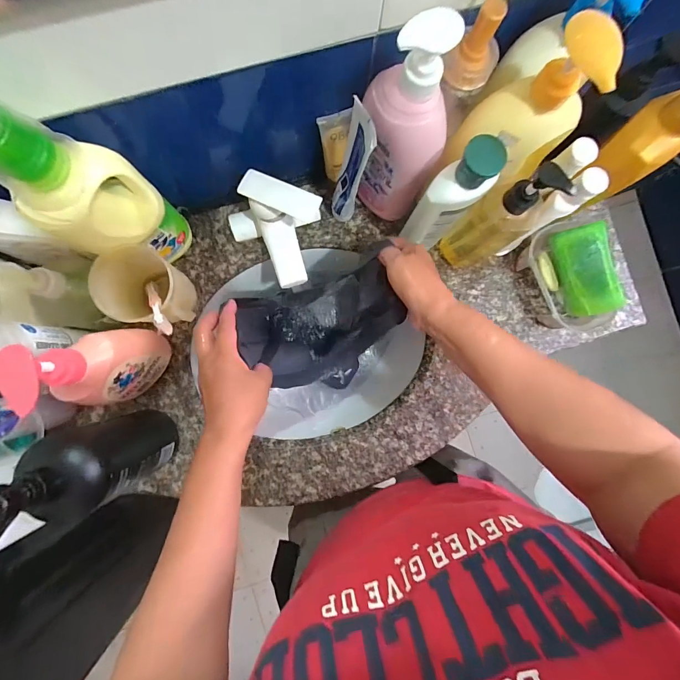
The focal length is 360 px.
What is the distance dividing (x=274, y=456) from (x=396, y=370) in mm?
245

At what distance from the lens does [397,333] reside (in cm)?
61.8

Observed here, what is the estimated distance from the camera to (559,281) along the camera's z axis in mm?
504

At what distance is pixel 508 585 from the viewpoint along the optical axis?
21.0 cm

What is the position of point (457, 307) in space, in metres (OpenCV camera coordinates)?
(0.116, -0.032, 0.353)

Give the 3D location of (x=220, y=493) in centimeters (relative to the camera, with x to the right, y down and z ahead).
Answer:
(-11.2, 14.3, 33.6)

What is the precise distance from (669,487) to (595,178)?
11.36 inches

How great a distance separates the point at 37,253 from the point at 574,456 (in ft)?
1.88

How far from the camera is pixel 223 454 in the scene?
345 mm

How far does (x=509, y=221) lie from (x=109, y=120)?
1.440ft

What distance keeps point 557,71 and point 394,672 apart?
445mm

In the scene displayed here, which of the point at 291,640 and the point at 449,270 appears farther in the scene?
the point at 449,270

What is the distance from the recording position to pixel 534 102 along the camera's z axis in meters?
0.32

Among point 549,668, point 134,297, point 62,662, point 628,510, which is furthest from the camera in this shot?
point 62,662

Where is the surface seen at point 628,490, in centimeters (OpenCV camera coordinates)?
(21.3, 11.1, 26.6)

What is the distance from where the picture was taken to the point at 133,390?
45.5cm

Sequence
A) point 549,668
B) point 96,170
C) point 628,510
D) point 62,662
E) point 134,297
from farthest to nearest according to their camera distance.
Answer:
point 62,662, point 134,297, point 96,170, point 628,510, point 549,668

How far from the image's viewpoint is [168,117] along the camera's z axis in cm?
39.9

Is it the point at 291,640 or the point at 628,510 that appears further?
the point at 628,510

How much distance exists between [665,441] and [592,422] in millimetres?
48

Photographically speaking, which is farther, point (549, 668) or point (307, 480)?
point (307, 480)

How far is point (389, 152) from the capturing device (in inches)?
15.79

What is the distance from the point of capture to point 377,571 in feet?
0.86
